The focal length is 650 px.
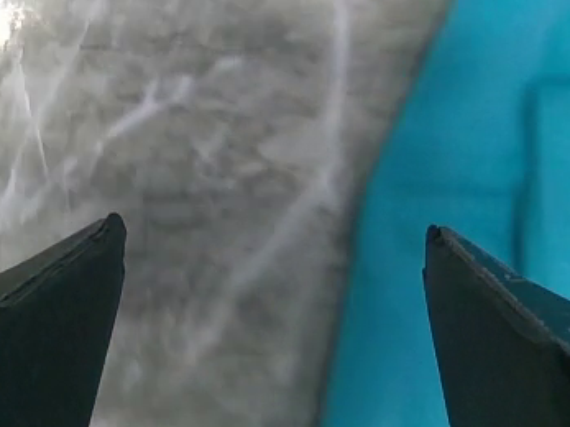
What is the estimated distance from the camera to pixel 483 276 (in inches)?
4.29

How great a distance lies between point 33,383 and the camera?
104 millimetres

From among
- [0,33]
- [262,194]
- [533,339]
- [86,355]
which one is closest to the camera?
[533,339]

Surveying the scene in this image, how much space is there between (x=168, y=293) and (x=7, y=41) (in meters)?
0.080

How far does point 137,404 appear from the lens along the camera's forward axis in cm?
19.2

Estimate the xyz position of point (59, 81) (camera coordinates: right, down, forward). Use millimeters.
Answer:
(-58, -34, 164)

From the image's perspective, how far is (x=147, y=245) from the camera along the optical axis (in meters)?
0.181

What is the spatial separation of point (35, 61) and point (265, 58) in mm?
61

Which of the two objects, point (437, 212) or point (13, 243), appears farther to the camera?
point (437, 212)

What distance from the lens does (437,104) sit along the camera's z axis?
190 millimetres

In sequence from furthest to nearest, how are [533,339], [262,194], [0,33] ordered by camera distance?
1. [262,194]
2. [0,33]
3. [533,339]

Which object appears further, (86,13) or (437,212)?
(437,212)

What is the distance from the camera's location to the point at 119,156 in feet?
0.568

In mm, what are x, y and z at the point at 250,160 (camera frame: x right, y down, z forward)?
(-10, -16, 184)

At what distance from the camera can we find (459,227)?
19.9cm

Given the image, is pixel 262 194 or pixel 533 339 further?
pixel 262 194

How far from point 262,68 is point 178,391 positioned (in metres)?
0.098

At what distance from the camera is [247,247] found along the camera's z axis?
0.624 ft

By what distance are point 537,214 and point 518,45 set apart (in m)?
0.053

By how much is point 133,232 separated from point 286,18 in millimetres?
73

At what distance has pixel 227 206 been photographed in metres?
0.185

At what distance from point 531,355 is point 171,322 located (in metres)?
0.124

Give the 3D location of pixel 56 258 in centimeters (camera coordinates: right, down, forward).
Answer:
(-4.2, 0.8, 11.9)
